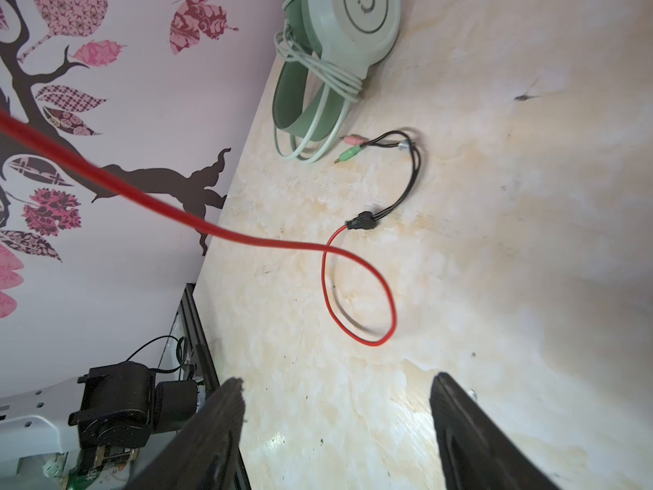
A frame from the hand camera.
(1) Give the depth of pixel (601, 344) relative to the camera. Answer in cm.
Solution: 12.6
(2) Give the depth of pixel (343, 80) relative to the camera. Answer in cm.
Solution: 26.8
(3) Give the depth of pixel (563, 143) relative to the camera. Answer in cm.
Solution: 15.1
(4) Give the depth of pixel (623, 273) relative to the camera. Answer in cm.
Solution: 12.4
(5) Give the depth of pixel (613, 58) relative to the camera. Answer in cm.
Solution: 14.1
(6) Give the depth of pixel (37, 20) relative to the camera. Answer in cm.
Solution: 44.3
